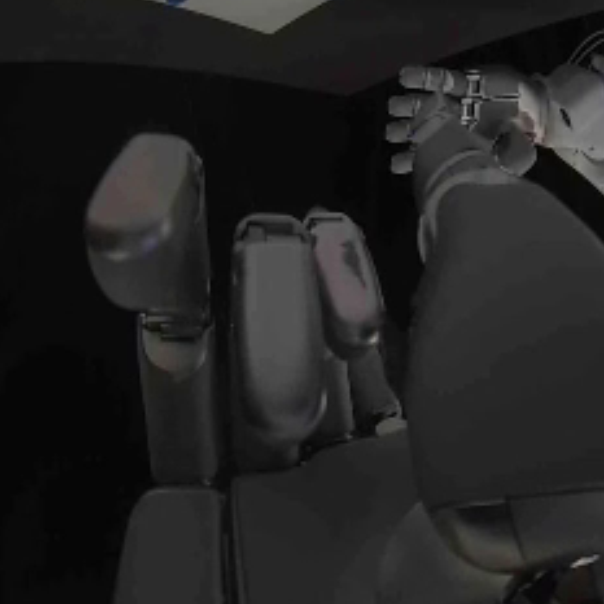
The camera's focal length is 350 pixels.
1. Length of the straight line joining point (327, 58) and point (390, 60)?
Options: 151 millimeters | 262 millimeters
151 millimeters
2. Please tell me the depth of point (185, 53) as seen from the camera.
Options: 670 millimeters | 2689 millimeters | 334 millimeters | 1342 millimeters
334 millimeters
3. What depth does the camera see point (377, 1) at?
Options: 1012 millimeters | 179 millimeters | 569 millimeters | 319 millimeters
319 millimeters
